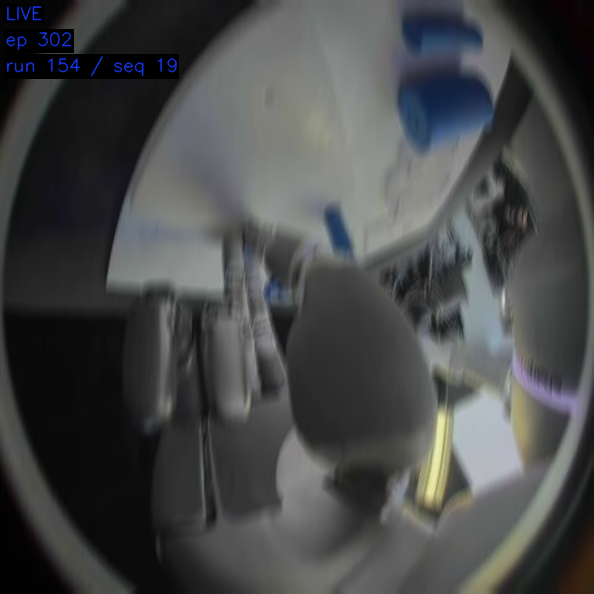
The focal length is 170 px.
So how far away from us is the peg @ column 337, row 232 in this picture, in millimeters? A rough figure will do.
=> 126
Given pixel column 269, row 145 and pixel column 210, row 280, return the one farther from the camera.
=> pixel column 210, row 280
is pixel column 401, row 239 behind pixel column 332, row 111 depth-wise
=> Yep
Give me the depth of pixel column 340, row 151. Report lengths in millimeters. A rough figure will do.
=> 89
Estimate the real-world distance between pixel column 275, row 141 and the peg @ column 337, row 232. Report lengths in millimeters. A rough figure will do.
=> 75
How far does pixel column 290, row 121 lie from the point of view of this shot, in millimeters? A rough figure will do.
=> 63
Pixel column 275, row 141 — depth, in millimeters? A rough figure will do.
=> 70
